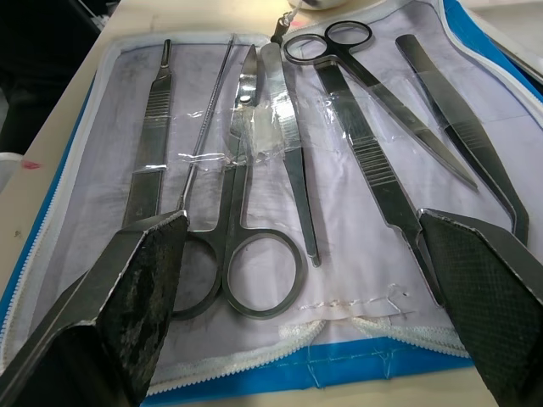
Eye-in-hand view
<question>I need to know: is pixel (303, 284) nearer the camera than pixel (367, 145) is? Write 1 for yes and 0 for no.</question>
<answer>1</answer>
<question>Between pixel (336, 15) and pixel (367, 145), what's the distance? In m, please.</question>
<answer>roughly 0.102m</answer>
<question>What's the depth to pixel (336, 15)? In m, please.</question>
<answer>roughly 0.179m</answer>
